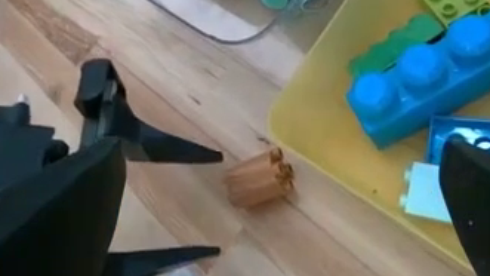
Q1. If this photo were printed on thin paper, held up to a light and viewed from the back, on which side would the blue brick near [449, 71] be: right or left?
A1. left

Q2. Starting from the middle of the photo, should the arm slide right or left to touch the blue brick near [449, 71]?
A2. right

